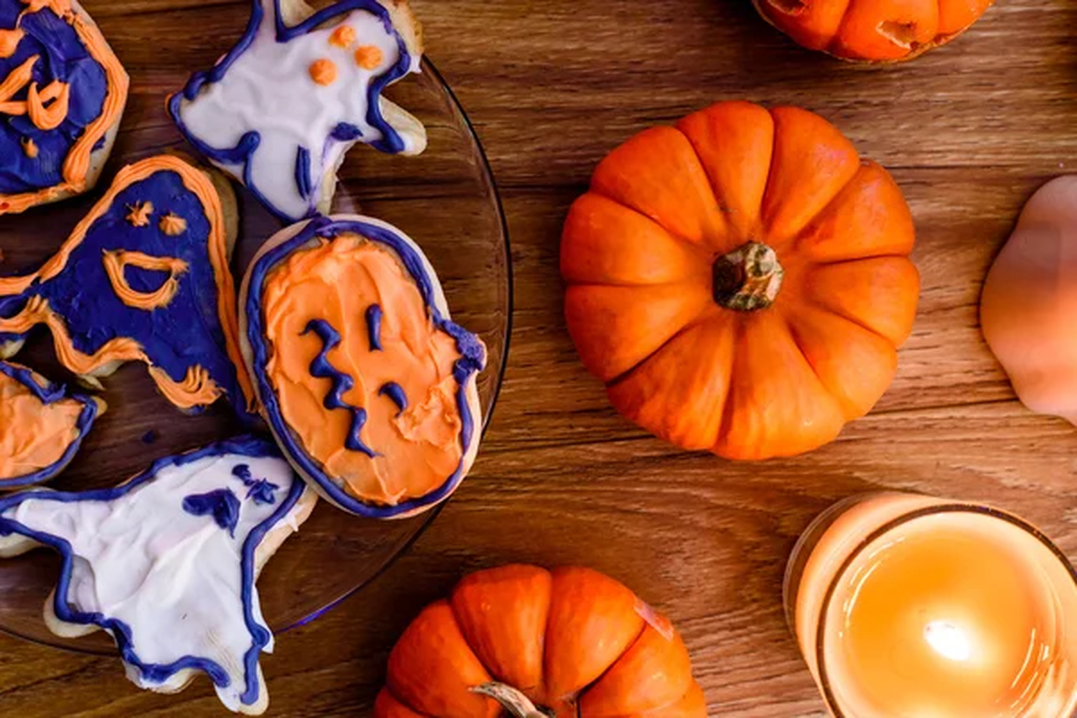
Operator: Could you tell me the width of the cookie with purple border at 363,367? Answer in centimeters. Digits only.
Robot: 5.1
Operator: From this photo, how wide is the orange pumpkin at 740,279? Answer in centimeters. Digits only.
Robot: 8.6
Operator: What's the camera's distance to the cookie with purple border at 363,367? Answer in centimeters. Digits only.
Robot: 37.8
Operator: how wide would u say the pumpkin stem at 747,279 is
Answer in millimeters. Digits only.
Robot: 18
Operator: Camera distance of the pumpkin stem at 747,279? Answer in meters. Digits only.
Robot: 0.380
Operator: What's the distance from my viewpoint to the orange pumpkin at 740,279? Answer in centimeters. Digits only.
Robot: 38.2
